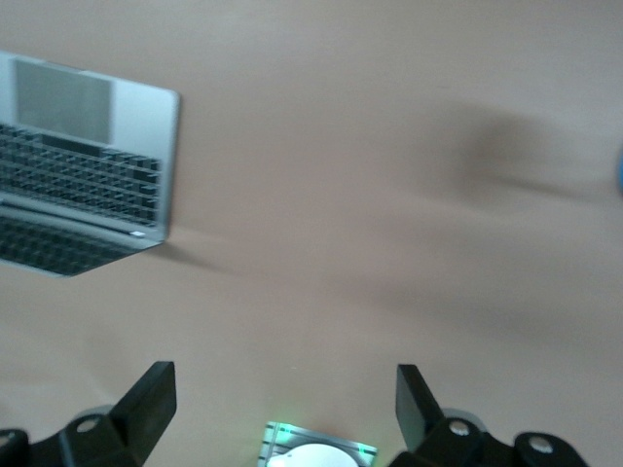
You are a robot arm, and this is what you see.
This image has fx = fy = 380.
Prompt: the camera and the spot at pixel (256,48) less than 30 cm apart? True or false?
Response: False

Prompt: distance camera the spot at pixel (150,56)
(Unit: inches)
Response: Roughly 18.8 in

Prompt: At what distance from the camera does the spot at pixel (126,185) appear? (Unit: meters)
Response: Roughly 0.530 m

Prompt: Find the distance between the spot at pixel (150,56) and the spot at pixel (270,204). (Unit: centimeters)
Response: Roughly 24.2 cm

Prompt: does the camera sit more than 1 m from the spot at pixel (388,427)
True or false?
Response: False

